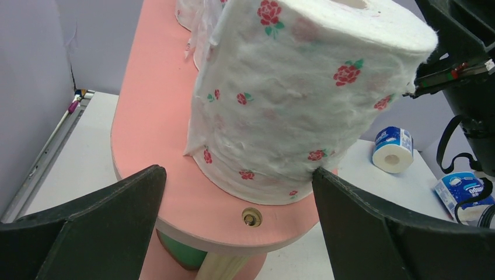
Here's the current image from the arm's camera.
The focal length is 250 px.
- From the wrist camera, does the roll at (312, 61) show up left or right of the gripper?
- right
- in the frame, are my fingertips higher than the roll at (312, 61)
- no
